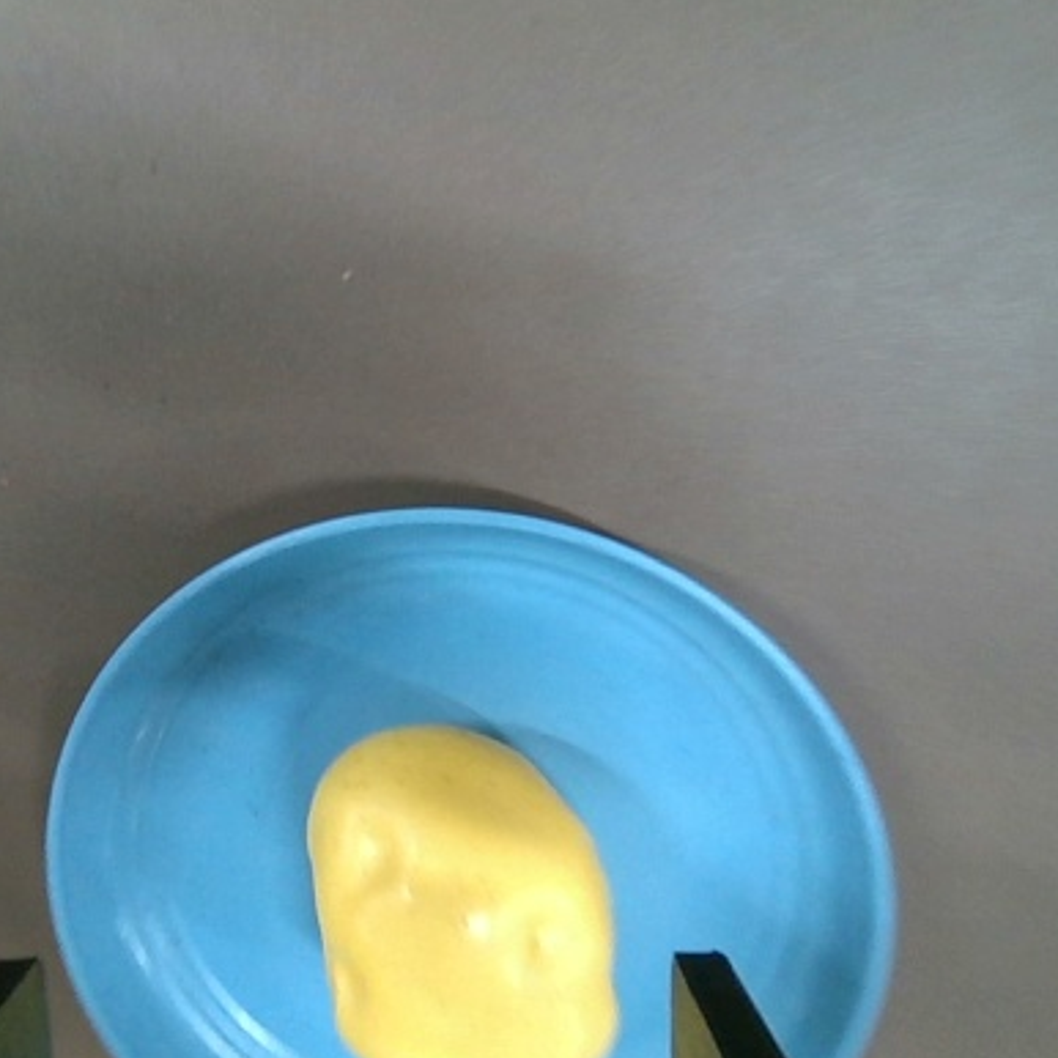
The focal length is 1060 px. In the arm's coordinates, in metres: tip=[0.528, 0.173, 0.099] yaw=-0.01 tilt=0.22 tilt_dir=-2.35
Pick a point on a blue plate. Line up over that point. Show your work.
Blue plate: at (703, 757)
Spot straight below the gripper: (423, 797)
Gap right in the image ≈ 0.061 m
Gap up in the image ≈ -0.001 m
Image right, in the arm's axes = (cos(yaw), sin(yaw)) = (cos(-0.01), sin(-0.01)) = (1.000, -0.010)
Image up, in the arm's axes = (-sin(yaw), cos(yaw)) = (0.010, 1.000)
Move = gap right * image right + gap up * image up = 0.061 * (1.000, -0.010) + (-0.001) * (0.010, 1.000) = (0.061, -0.002) m
Goal = tip + move = (0.528, 0.173) + (0.061, -0.002) = (0.589, 0.171) m
Length of the move = sqrt(0.061^2 + (-0.002)^2) = 0.061 m
Lined up before moving (within 0.02 m)? 0.061 >= 0.02, so no
